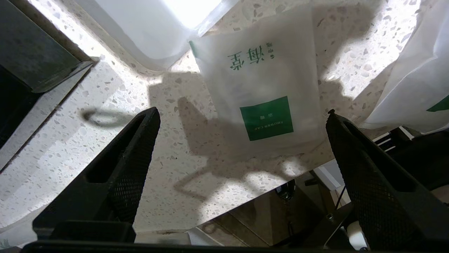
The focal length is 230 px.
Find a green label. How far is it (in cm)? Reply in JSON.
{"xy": [267, 117], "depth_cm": 14.3}
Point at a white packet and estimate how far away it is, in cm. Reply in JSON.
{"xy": [262, 84], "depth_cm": 13.2}
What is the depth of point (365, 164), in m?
0.09
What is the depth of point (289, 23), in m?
0.12
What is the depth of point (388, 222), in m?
0.08
